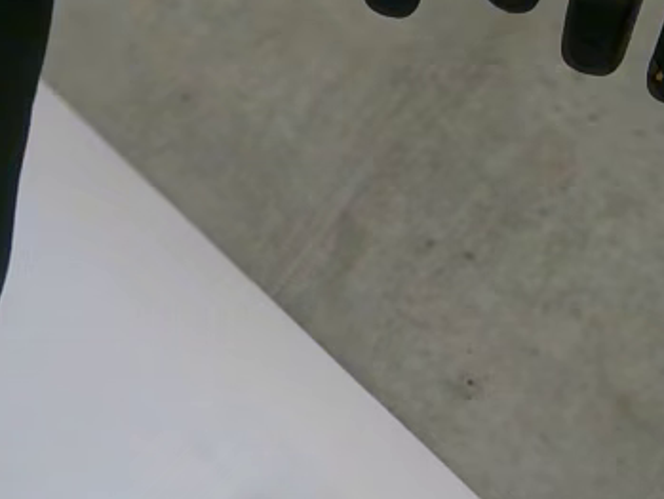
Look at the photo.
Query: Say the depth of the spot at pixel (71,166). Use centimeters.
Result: 75.8 cm.
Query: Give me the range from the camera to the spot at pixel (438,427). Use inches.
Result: 28.0 in.
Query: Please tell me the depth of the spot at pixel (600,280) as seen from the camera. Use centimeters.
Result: 64.3 cm.
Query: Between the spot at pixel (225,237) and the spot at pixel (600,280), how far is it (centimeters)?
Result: 38.3 cm.
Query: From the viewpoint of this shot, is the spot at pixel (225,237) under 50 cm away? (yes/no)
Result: No.
